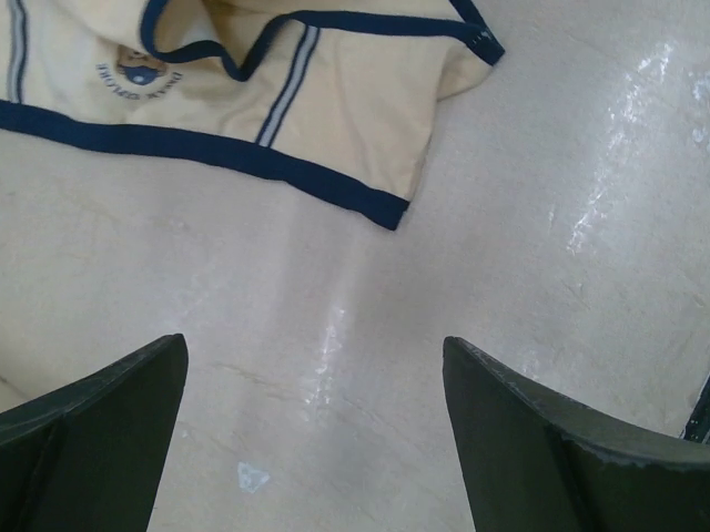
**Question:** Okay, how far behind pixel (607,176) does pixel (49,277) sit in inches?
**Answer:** 1.3 in

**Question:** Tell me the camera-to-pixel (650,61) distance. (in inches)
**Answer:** 8.4 in

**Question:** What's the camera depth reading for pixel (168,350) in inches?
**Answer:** 5.1 in

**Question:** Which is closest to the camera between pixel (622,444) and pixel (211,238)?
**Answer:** pixel (622,444)

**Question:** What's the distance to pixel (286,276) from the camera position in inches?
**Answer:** 9.3 in

